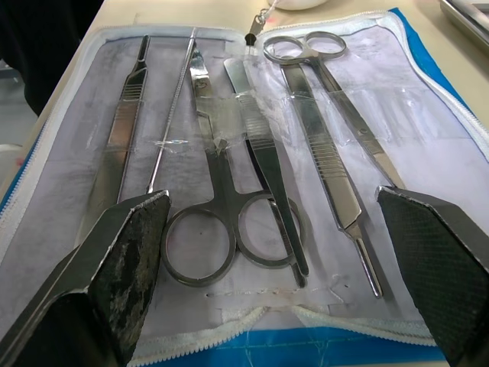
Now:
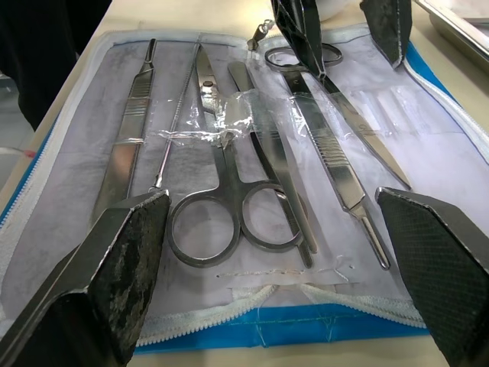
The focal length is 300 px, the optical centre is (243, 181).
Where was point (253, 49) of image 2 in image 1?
[251, 44]
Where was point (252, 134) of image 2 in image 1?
[247, 141]
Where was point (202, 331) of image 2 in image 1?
[188, 356]
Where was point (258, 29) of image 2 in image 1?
[255, 20]
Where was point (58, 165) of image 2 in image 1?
[46, 175]
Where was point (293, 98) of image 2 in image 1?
[292, 98]
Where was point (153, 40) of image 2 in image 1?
[146, 37]
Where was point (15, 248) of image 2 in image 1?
out of view
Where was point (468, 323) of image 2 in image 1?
on the gripper
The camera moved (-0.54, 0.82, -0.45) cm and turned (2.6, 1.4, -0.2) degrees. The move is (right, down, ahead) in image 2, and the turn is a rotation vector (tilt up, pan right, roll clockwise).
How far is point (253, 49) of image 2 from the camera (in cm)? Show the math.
Match in image 1: (251, 44)
Lens distortion: small
Without the rotation = (251, 44) rotated by (-2.6, -1.4, 0.2) degrees = (244, 60)
Parallax in y = 60 - 49 = 11 px
Pixels from centre = 60 - 181 = -121 px
Depth = (focal length * move down - pixels from centre * move ahead) / parallax = (300 * 0.82 - (-121) * (-0.45)) / 11 = (246 - 54.45) / 11 = 191.55 / 11 = 17.4 cm
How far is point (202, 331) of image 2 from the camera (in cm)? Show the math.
Match in image 1: (188, 356)
Lens distortion: small
Without the rotation = (188, 356) rotated by (-2.6, -1.4, 0.2) degrees = (178, 375)
Parallax in y = 375 - 331 = 44 px
Pixels from centre = 375 - 181 = 194 px
Depth = (focal length * move down - pixels from centre * move ahead) / parallax = (300 * 0.82 - 194 * (-0.45)) / 44 = (246 - (-87.3)) / 44 = 333.3 / 44 = 7.6 cm
